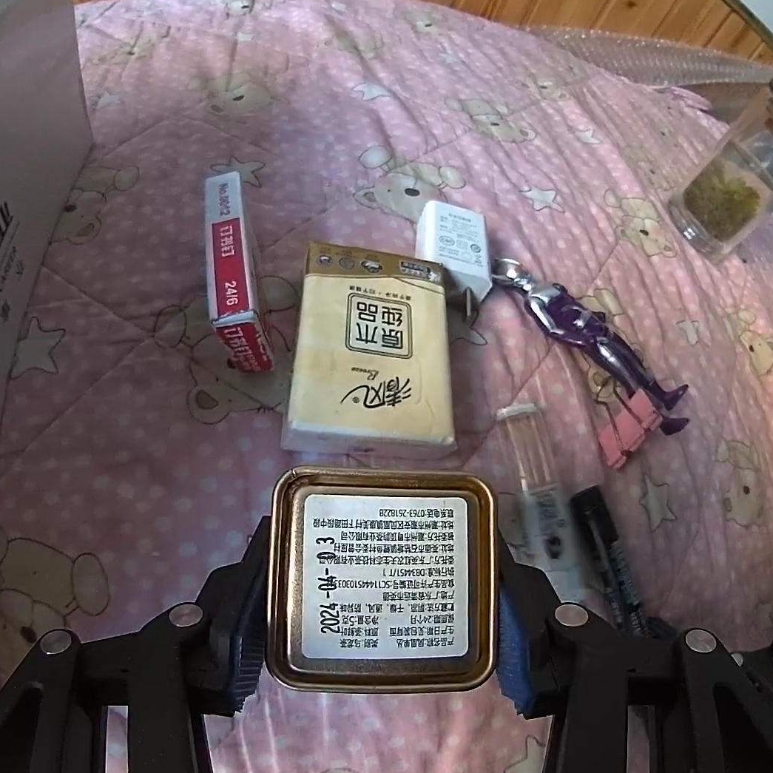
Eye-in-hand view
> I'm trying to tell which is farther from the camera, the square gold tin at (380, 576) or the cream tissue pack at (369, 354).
the cream tissue pack
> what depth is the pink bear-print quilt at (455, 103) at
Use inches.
about 10.5 in
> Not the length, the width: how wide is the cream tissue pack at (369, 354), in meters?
about 0.052 m
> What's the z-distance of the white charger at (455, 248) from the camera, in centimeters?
about 18.2 cm
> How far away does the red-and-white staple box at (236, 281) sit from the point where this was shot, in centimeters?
about 13.1 cm
